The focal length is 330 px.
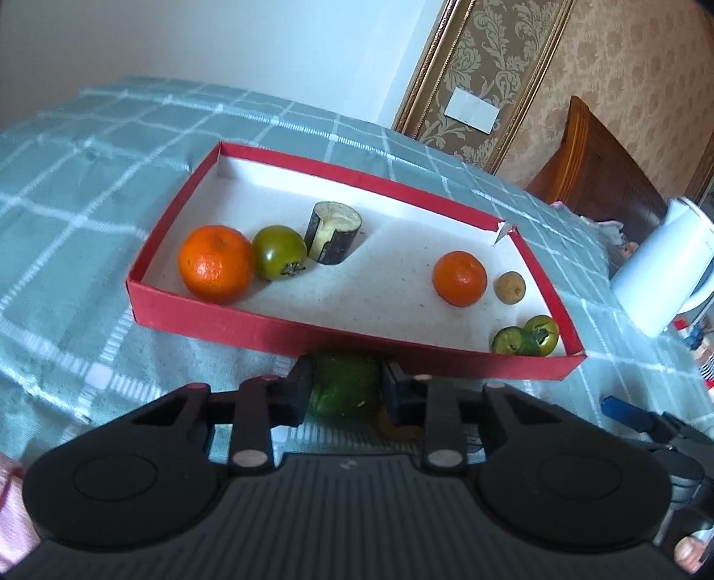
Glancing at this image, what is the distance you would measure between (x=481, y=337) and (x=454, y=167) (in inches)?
17.05

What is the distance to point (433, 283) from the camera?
256mm

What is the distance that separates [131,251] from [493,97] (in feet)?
3.161

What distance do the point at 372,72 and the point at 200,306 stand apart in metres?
0.848

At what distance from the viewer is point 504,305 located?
0.924 feet

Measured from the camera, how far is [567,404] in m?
0.213

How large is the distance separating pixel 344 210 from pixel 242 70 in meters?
0.703

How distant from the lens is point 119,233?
0.192 meters

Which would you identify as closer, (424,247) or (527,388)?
(527,388)

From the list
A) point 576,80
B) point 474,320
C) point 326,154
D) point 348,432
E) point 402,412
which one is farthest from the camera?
point 576,80

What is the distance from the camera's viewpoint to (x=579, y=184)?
0.983m

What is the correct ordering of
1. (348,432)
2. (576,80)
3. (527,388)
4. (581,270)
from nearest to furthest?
(348,432)
(527,388)
(581,270)
(576,80)

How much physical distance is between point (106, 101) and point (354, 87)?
2.048 feet

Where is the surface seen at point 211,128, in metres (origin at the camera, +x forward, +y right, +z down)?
(0.364, -0.171, -0.194)

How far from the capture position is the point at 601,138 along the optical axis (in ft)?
3.038

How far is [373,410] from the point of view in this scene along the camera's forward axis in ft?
0.482

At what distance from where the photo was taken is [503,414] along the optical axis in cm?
7.5

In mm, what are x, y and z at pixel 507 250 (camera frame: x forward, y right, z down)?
(339, 178, -35)

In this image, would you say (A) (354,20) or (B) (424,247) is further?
(A) (354,20)

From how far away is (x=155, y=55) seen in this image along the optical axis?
0.577 m

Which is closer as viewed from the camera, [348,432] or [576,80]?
[348,432]

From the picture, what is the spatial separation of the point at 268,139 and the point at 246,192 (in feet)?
0.503

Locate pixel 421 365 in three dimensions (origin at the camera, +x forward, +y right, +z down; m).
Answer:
(0.176, 0.041, 0.046)
